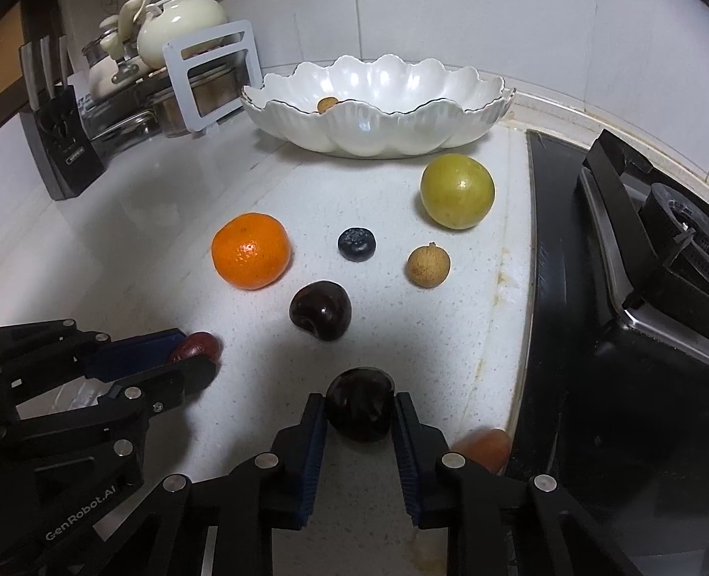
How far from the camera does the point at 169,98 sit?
1.157 ft

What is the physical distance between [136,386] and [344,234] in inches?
5.33

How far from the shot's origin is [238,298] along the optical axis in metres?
0.173

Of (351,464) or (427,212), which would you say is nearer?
(351,464)

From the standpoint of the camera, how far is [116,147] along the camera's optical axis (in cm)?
49.4

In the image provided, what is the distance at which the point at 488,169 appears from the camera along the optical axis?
0.252 m

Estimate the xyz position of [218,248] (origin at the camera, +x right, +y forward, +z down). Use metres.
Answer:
(-0.074, 0.159, -0.023)

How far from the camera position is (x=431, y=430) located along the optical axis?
86mm

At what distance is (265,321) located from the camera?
0.525ft

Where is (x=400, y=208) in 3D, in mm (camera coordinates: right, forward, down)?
(32, 215, -56)

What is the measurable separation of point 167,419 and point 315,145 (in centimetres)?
22.7

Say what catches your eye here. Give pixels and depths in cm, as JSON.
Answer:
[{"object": "dark cherry", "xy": [360, 411], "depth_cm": 10.4}]

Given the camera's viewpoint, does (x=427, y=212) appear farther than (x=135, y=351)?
Yes

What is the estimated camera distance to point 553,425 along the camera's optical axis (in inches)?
4.11

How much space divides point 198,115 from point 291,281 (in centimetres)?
36.7

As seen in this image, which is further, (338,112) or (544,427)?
(338,112)

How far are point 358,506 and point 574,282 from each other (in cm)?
17.0

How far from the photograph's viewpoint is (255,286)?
0.167 metres
